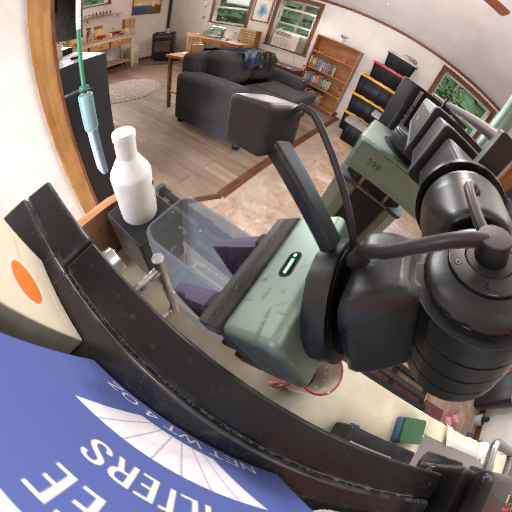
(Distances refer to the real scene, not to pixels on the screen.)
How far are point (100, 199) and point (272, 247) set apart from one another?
5.479 feet

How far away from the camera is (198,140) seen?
2061 mm

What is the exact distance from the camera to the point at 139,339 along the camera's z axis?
11.6cm

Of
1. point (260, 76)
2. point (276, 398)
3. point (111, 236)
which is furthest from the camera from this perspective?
point (260, 76)

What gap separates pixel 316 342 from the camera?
0.09m

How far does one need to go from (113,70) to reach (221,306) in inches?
236.04

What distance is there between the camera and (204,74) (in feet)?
5.55

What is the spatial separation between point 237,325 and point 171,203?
1.67 m

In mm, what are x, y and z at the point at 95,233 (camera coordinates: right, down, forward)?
(-289, -40, 333)

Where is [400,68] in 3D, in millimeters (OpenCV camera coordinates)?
(2010, -2608, 1886)

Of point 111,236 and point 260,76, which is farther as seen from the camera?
point 260,76

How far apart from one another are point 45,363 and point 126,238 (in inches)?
12.38

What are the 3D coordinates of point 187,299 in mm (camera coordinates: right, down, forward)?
(-49, 31, 154)

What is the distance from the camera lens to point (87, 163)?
103.1cm

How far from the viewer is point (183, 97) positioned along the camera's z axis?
6.059 ft

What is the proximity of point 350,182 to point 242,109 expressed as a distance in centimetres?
76.8

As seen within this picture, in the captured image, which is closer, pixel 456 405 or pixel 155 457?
pixel 155 457

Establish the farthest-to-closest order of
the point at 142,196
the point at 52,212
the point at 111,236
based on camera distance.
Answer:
the point at 111,236 > the point at 142,196 > the point at 52,212

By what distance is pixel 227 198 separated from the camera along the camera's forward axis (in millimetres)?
1734

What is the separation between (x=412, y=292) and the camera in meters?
0.07

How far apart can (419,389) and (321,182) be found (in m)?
2.14

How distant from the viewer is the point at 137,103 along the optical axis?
7.584 feet

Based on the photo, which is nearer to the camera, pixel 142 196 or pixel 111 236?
pixel 142 196
